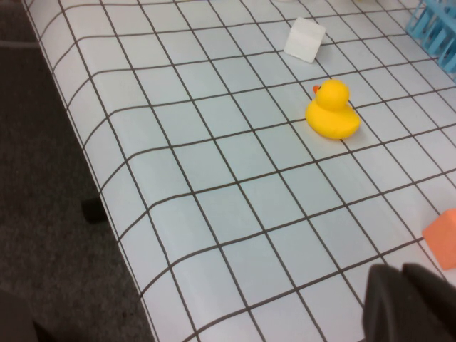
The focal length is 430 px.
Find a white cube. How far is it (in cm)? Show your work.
Pixel: (304, 39)
Endpoints: (288, 32), (320, 46)
Size in pixels = sqrt((320 - 288)^2 + (46 - 32)^2) = 35 px
True size ≈ 3.6 cm
Depth = focal length * true size / size in pixels = 430 * 3.6 / 35 = 44.2 cm
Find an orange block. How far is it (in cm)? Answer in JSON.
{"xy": [442, 229], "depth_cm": 33.6}
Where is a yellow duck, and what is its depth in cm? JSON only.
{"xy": [331, 110], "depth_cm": 39.1}
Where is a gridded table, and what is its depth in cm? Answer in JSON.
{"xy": [214, 178], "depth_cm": 34.8}
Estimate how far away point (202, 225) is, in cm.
32.1
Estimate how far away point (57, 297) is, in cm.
108.4
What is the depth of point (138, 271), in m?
0.32
